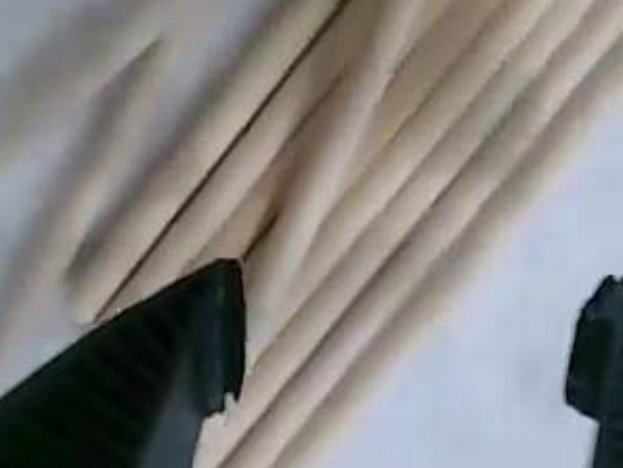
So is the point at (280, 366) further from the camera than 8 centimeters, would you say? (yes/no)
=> Yes
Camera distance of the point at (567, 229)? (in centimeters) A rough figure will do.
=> 16 centimeters
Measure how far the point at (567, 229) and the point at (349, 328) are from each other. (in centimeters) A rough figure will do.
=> 4 centimeters
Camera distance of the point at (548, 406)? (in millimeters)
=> 180 millimeters
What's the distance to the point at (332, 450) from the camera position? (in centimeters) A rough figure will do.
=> 18 centimeters
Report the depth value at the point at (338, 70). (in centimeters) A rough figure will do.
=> 15 centimeters
